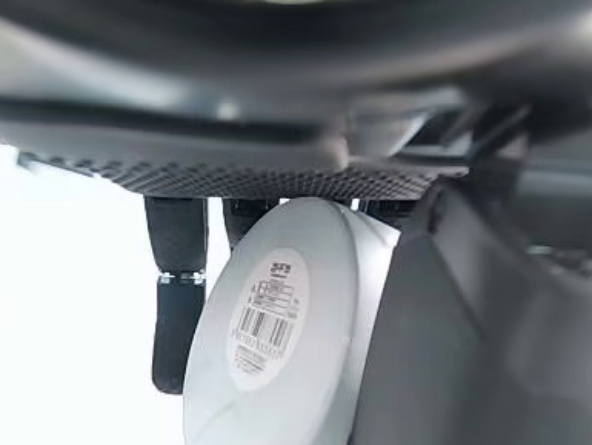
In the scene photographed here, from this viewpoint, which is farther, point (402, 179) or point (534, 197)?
point (402, 179)

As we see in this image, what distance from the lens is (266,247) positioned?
0.095 m

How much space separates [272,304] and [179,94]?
1.78 inches

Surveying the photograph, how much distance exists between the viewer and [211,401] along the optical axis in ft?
0.285

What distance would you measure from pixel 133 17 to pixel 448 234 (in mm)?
38

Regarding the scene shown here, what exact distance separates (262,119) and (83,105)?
0.021m

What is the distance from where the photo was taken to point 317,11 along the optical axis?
4.6cm

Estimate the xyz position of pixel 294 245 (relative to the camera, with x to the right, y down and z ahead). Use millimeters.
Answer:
(0, 5, 89)

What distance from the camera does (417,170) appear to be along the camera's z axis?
0.219 ft

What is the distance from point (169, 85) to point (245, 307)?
0.167 feet

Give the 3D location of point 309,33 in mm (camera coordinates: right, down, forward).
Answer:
(1, -17, 47)

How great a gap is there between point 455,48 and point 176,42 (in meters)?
0.026

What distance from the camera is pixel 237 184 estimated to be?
8.5 centimetres

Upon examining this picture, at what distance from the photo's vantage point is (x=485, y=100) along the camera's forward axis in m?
0.050

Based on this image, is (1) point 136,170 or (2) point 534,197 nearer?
(2) point 534,197

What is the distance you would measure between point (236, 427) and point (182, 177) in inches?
1.77

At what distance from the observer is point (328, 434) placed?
2.52 inches

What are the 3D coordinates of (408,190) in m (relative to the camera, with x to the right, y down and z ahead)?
(0.021, -0.005, 0.089)

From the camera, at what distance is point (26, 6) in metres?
0.044

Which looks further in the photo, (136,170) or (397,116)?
(136,170)

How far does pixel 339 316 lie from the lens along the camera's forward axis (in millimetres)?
70
